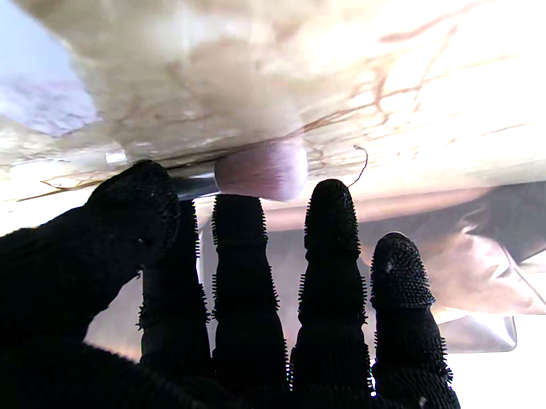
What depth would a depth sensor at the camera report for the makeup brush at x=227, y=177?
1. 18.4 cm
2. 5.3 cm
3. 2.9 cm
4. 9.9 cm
4
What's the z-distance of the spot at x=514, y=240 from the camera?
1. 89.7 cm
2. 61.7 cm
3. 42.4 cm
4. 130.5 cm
3
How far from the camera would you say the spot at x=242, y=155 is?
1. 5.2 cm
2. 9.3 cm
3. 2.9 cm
2
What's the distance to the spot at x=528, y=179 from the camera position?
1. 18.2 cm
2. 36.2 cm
2
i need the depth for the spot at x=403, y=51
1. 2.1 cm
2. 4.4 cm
2
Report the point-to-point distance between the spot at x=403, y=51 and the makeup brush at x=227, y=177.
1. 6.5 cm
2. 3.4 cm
1
